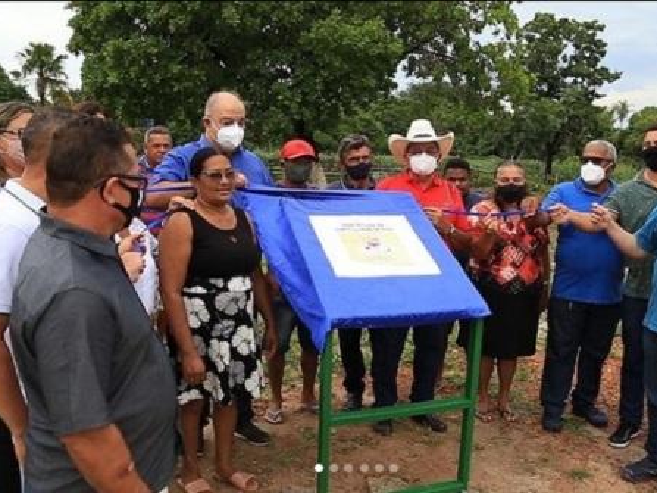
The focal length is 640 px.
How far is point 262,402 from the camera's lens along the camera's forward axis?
14.3 feet

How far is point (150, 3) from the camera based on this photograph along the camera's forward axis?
2.47 meters

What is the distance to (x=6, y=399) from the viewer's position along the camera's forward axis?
1894 millimetres

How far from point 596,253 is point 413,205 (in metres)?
1.19

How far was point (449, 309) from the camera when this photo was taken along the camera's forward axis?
9.29ft

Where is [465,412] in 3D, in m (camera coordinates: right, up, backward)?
(0.66, -0.80, -3.06)

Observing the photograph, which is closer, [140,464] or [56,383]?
[56,383]

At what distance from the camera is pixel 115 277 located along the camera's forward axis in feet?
5.37

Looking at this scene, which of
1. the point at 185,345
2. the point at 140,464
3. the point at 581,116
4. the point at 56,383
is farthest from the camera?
the point at 581,116

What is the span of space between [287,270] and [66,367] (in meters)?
1.50

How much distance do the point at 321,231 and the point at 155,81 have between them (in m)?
0.99

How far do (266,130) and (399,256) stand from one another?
1329 millimetres

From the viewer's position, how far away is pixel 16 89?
27.3 m

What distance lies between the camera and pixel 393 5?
2.05 metres

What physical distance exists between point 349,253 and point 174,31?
119 cm

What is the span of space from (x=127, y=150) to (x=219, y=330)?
1.40 meters

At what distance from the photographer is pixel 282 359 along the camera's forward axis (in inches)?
159

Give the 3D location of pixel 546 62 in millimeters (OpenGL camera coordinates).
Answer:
(1494, 1262, -4354)

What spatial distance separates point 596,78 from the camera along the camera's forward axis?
781 inches

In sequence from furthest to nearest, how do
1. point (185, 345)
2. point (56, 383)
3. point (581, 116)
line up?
point (581, 116), point (185, 345), point (56, 383)

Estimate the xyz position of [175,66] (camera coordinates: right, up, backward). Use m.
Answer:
(-0.65, 0.77, -2.79)

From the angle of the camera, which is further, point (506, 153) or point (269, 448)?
point (506, 153)

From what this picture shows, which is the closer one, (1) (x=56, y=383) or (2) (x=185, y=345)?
(1) (x=56, y=383)
